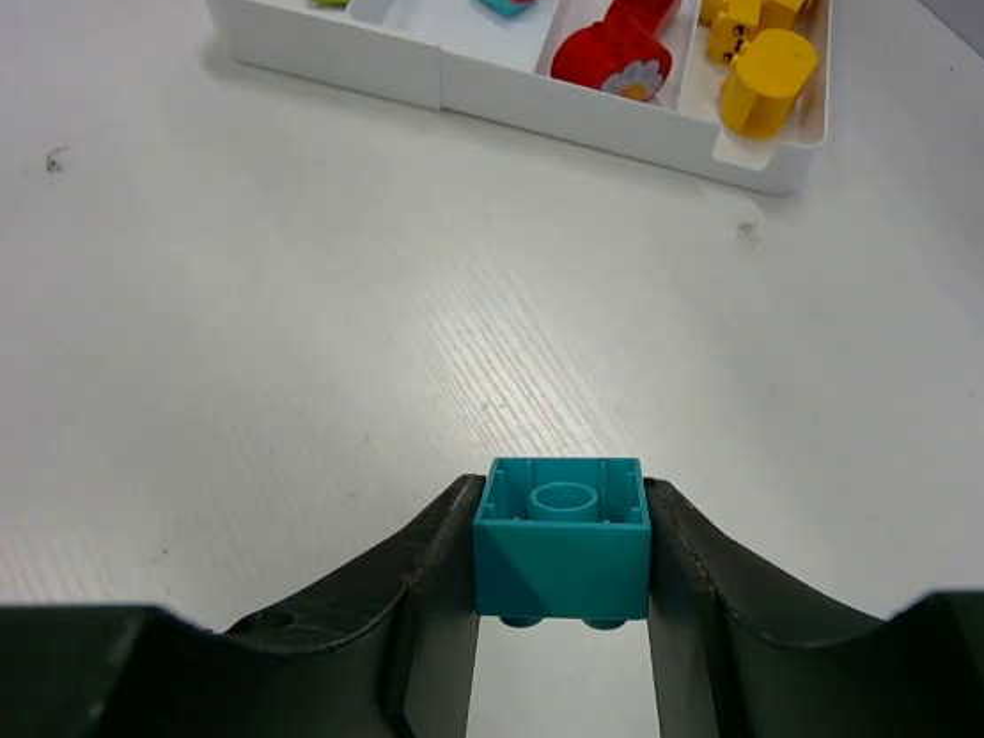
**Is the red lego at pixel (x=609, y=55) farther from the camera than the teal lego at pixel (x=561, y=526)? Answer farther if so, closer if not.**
farther

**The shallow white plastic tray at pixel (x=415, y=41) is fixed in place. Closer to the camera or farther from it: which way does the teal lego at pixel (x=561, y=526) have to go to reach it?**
farther

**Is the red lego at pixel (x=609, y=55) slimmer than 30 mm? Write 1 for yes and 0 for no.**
0

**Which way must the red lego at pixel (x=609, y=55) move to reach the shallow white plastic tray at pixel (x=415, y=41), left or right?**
left

